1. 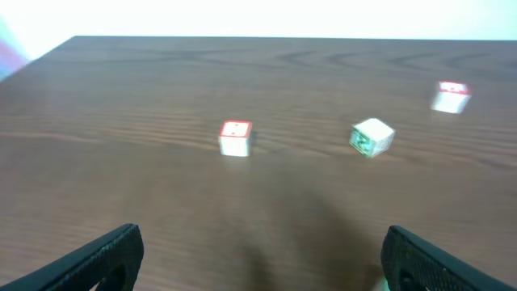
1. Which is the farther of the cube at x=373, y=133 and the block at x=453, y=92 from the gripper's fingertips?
The block.
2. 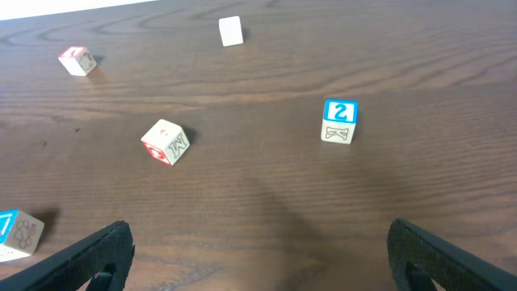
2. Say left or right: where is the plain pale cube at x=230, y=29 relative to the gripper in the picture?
Left.
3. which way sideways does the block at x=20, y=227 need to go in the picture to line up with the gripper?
Right.
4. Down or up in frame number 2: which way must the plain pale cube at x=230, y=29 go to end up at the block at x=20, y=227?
Down.
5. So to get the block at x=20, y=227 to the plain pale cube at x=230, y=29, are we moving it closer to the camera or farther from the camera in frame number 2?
Farther.
